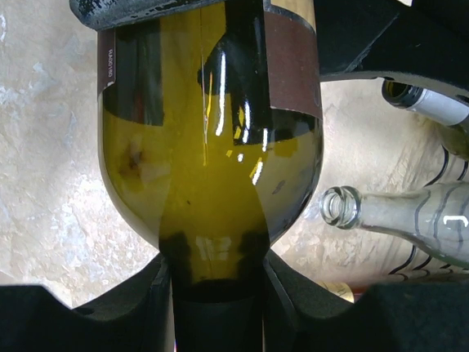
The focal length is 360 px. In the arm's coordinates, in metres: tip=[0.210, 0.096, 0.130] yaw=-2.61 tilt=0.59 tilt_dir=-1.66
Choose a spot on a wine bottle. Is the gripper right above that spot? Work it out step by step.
Wine bottle: pixel (464, 220)
Spot straight below the gripper: (154, 167)
Offset right in the picture ≈ 0.245 m
Offset up in the picture ≈ -0.056 m
Picture right, in the arm's axes = (cos(yaw), sin(yaw)) = (cos(-2.61), sin(-2.61)) = (-0.862, -0.507)
Picture up, in the arm's axes = (-sin(yaw), cos(yaw)) = (0.507, -0.862)
Move = offset right * picture right + offset up * picture up = 0.245 * (-0.862, -0.507) + (-0.056) * (0.507, -0.862) = (-0.240, -0.076) m
New position = tip + move = (0.210, 0.096) + (-0.240, -0.076) = (-0.030, 0.020) m
Length of the move = sqrt((-0.240)^2 + (-0.076)^2) = 0.252 m
Lined up (within 0.02 m)? 0.252 >= 0.02, so no
